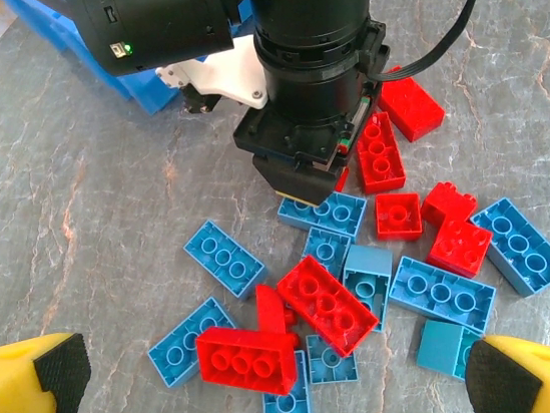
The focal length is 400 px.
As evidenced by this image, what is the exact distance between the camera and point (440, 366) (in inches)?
9.81

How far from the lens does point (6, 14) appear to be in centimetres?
51.7

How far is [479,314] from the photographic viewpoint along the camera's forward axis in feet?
0.864

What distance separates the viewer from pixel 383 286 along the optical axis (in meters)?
0.275

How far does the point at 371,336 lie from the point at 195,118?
0.261 metres

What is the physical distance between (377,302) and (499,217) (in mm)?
107

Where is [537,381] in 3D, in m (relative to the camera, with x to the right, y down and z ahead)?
(0.047, 0.031, 0.070)

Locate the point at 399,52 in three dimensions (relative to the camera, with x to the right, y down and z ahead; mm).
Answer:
(120, -149, 379)

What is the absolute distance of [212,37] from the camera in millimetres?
168

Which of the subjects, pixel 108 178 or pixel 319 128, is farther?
pixel 108 178

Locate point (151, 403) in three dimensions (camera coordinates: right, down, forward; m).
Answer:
(-0.094, 0.151, 0.299)

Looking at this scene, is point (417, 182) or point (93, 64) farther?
point (93, 64)

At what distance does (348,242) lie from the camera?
0.962 feet

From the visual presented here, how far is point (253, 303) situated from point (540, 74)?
0.315 m

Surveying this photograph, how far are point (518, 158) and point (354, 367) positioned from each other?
211 millimetres

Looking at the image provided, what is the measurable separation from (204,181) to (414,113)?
0.193m

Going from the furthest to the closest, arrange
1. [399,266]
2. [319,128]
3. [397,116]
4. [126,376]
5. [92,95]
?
[92,95], [397,116], [126,376], [399,266], [319,128]

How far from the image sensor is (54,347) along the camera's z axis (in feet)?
0.262

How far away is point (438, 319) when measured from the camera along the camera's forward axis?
0.271 m

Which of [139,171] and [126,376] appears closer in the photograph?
[126,376]

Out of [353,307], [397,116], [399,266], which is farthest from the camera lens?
[397,116]

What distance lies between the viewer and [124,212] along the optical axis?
37.1 centimetres

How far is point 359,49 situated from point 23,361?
0.185 meters
